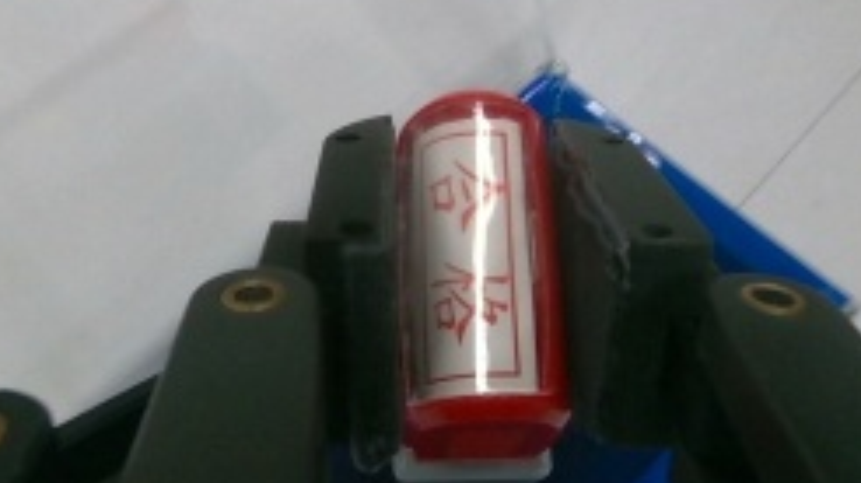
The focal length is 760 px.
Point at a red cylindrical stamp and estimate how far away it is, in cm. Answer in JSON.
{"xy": [477, 267], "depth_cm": 10.1}
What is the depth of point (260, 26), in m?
0.21
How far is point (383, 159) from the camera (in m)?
0.10
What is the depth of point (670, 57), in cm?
20.2
